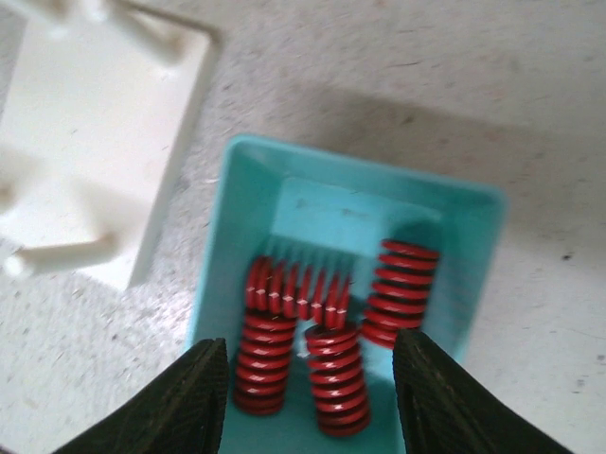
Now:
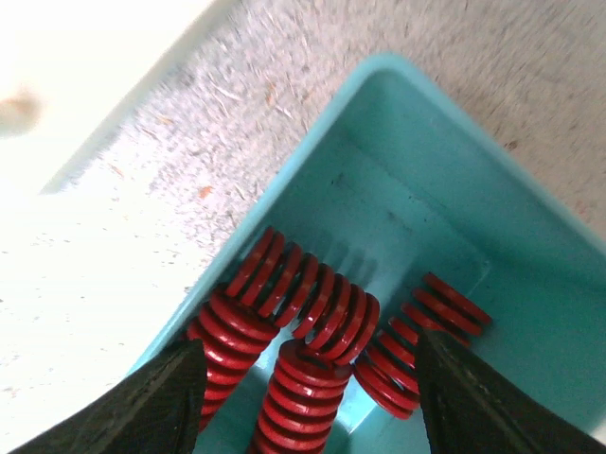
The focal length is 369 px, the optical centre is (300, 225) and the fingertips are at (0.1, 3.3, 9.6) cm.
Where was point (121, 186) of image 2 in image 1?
[174, 263]
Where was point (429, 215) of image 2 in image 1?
[373, 198]
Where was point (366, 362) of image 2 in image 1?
[366, 322]
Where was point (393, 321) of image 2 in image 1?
[372, 282]
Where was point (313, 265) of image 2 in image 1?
[301, 268]
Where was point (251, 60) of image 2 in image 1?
[215, 154]
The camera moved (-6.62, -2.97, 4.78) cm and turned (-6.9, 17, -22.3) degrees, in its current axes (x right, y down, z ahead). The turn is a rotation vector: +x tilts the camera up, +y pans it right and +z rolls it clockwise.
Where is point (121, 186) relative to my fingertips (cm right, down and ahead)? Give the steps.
In image 1: (174, 263)
Lens distortion: small
Without the rotation = (174, 263) rotated by (6.9, -17, 22.3) degrees = (39, 139)
Disparity in x = 39 - 121 = -82 px
Pixels from centre = 39 - 300 = -261 px
Depth = (focal length * move right - pixels from centre * move ahead) / disparity = (369 * (-6.62) - (-261) * 4.78) / (-82) = (-2442.78 - (-1247.58)) / (-82) = -1195.2 / (-82) = 14.6 cm
Right of the camera = (x - centre x) * depth / focal length = (121 - 300) * 14.6 / 369 = -7.1 cm
Down from the camera = (y - centre y) * depth / focal length = (186 - 225) * 14.6 / 369 = -1.5 cm
From the fingertips = (right, down, depth) - fingertips = (-7.1, -1.5, 14.6) - (0.1, 3.3, 9.6) = (-7.2, -4.8, 5.0) cm
Between the fingers? no
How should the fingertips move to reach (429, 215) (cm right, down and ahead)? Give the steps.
In image 1: (373, 198)
Lens distortion: small
Without the rotation = (373, 198) rotated by (6.9, -17, 22.3) degrees = (279, 163)
Disparity in x = 279 - 429 = -150 px
Pixels from centre = 279 - 300 = -21 px
Depth = (focal length * move right - pixels from centre * move ahead) / disparity = (369 * (-6.62) - (-21) * 4.78) / (-150) = (-2442.78 - (-100.38)) / (-150) = -2342.4 / (-150) = 15.6 cm
Right of the camera = (x - centre x) * depth / focal length = (429 - 300) * 15.6 / 369 = 5.5 cm
Down from the camera = (y - centre y) * depth / focal length = (215 - 225) * 15.6 / 369 = -0.4 cm
From the fingertips = (right, down, depth) - fingertips = (5.5, -0.4, 15.6) - (0.1, 3.3, 9.6) = (5.4, -3.7, 6.0) cm
Between the fingers? no
